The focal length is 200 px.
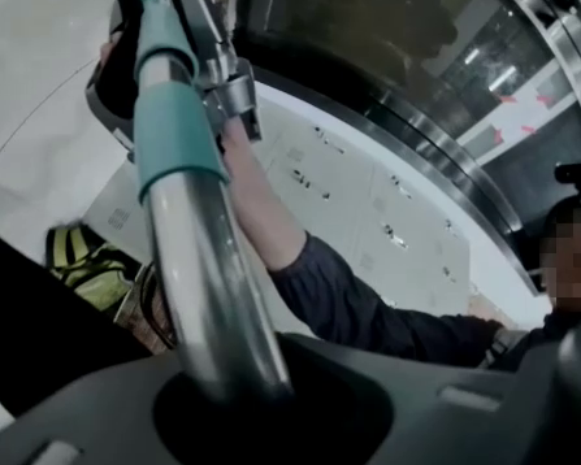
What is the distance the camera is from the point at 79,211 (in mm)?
393

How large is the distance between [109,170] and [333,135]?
2.967ft

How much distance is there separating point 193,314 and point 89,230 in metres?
0.652

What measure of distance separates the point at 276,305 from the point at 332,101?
82.9 cm

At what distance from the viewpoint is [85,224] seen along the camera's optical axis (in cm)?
40.5

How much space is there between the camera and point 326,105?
77.7 cm

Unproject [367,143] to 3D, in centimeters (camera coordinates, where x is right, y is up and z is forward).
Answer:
(36.2, 41.4, 86.7)

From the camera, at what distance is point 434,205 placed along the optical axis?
3.191ft

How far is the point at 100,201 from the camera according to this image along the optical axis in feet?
1.464

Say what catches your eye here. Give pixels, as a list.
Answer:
- pole (216, 304)
- teal sleeve (177, 133)

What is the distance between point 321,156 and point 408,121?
550mm

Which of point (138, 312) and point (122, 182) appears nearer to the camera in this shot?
point (122, 182)

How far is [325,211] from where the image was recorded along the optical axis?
72.2cm

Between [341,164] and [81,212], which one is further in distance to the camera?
[341,164]

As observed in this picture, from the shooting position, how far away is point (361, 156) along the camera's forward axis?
34.78 inches

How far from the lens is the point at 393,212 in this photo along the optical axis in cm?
83.8

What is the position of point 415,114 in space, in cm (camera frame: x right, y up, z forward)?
(63.6, 58.7, 84.6)

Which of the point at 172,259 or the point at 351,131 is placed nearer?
the point at 172,259
